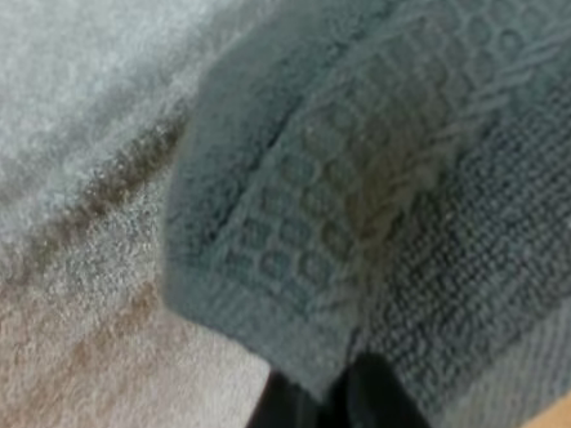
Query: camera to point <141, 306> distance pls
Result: 34.6 centimeters.
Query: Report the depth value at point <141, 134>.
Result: 34.1 centimeters.
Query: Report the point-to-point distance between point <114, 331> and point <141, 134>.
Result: 8.6 centimeters.
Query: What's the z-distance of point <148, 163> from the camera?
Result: 34.2 centimeters.
